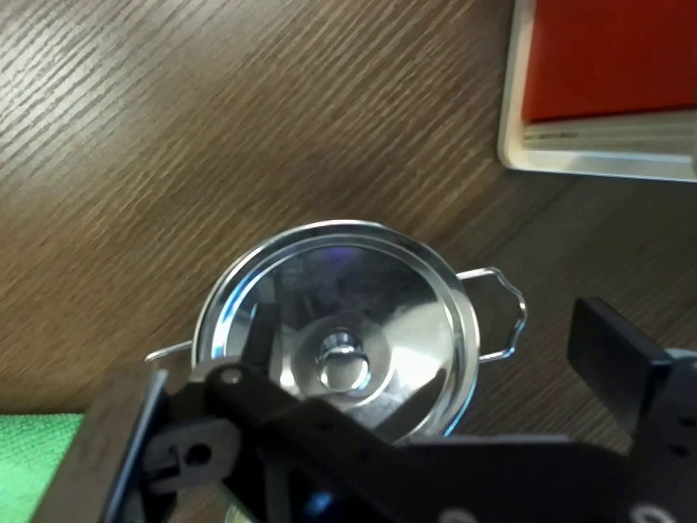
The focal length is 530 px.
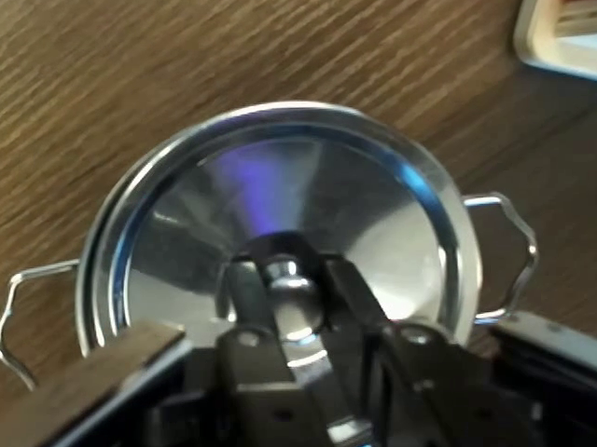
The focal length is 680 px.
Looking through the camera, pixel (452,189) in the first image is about 22 centimeters away.
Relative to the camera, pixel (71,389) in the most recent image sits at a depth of 10 centimeters.
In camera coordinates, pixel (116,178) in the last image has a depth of 20 centimeters.
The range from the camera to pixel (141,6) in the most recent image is 19 centimeters.
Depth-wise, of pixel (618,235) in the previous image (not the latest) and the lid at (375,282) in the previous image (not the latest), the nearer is the lid at (375,282) in the previous image (not the latest).
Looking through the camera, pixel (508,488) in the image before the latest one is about 9 centimeters away.
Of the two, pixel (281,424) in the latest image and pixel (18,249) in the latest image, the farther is pixel (18,249) in the latest image.
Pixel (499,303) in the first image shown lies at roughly 23 centimeters from the camera.
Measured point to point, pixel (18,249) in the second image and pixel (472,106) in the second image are 14 centimeters apart.
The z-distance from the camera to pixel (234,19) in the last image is 20 centimeters.
